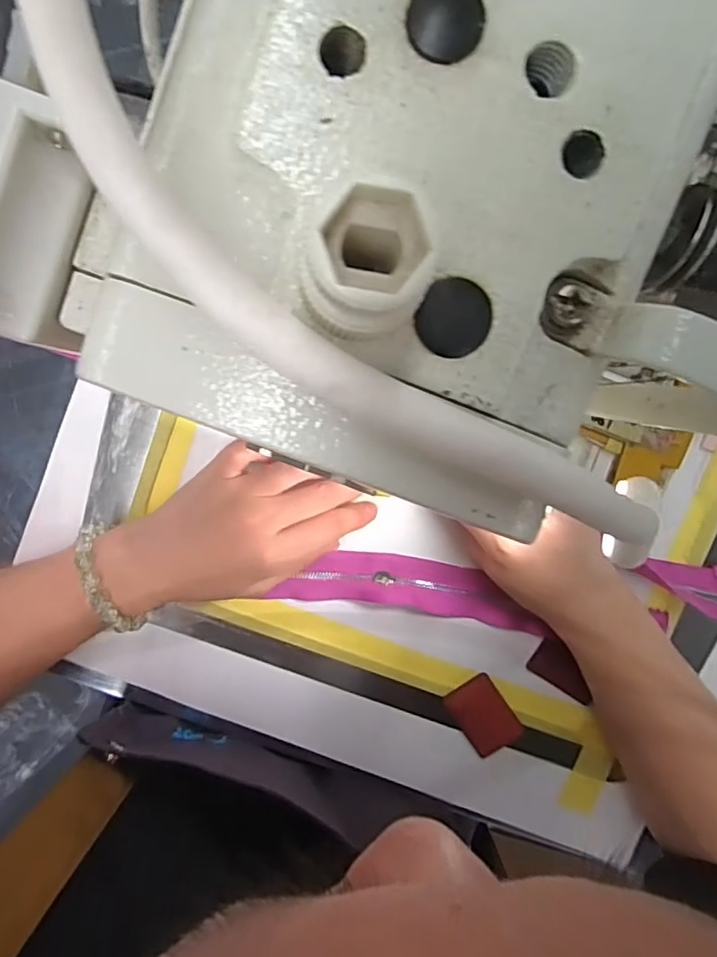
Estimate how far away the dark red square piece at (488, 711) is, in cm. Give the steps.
Endpoints: (461, 684), (506, 747)
Real span ≈ 5.1 cm
Span in pixels = √((506 − 461)² + (747 − 684)²) = 77 px
Focal length ≈ 560 px
Distance from the camera = focal length × real span ÷ span in pixels = 560 × 5.1 ÷ 77 = 37.1 cm
